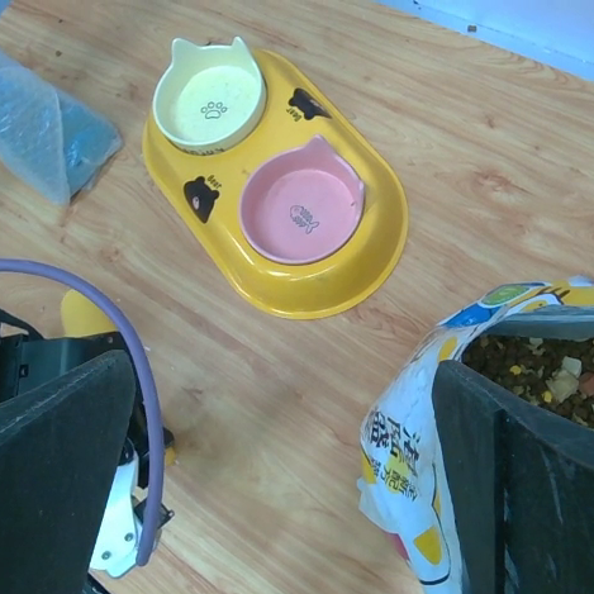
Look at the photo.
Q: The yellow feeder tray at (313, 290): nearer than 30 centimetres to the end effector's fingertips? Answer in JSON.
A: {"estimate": false}
